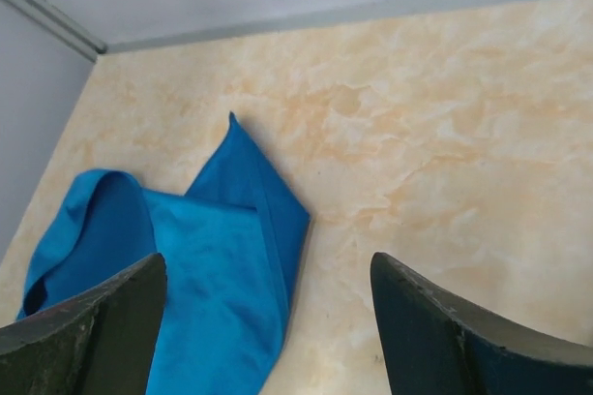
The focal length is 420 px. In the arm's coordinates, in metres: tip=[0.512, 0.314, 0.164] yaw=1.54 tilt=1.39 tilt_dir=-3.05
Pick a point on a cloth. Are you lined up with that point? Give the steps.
Cloth: at (226, 230)
Going straight down, the gripper lands at: (399, 331)
Gap right in the image ≈ -0.136 m
Gap up in the image ≈ 0.098 m
Image right, in the arm's axes = (cos(yaw), sin(yaw)) = (cos(1.54), sin(1.54)) = (0.031, 1.000)
Image up, in the arm's axes = (-sin(yaw), cos(yaw)) = (-1.000, 0.031)
Move = gap right × image right + gap up × image up = -0.136 × (0.031, 1.000) + 0.098 × (-1.000, 0.031) = (-0.102, -0.133) m
Target = tip + move = (0.512, 0.314) + (-0.102, -0.133) = (0.410, 0.181) m
Length of the move = √((-0.102)² + (-0.133)²) = 0.168 m
Lined up (within 0.02 m)? 0.168 ≥ 0.02, so no
